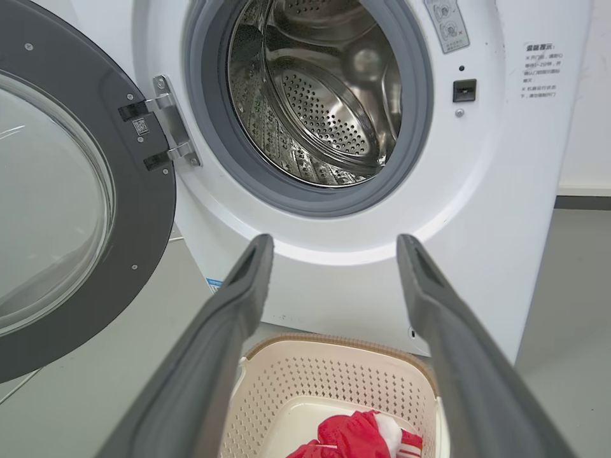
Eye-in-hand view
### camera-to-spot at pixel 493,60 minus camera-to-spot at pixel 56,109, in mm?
-98

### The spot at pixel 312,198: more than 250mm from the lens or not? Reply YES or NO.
YES

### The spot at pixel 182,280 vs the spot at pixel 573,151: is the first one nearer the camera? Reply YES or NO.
NO

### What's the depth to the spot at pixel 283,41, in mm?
745

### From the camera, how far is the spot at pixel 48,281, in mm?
426

